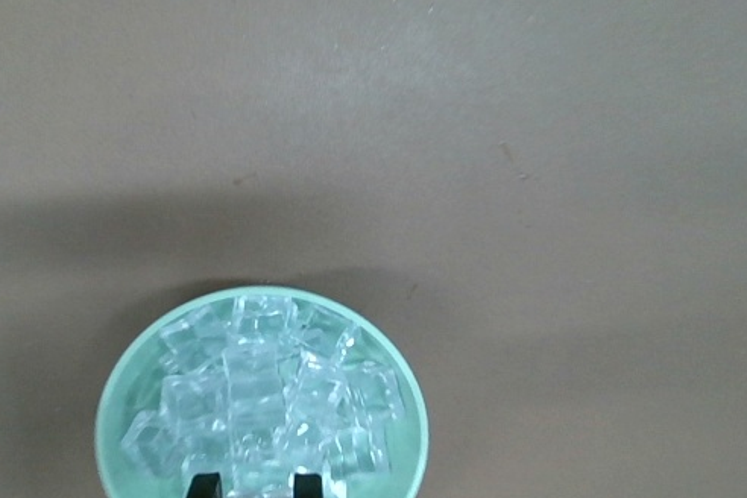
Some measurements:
**Pulling the ice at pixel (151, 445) toward the side edge of the photo it's farthest from: right or left? Return JSON.**
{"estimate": "right"}

**Would a person facing the camera need to reach to their left to get the ice? Return JSON.**
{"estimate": "no"}

